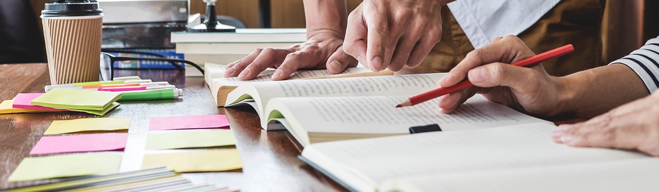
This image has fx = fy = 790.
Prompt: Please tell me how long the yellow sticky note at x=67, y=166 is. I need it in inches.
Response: Around 3.1 inches.

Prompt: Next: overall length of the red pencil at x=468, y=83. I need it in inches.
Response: Around 6.5 inches.

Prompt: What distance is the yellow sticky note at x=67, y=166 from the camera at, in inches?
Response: Around 22.2 inches.

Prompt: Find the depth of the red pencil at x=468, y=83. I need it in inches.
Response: Around 27.3 inches.

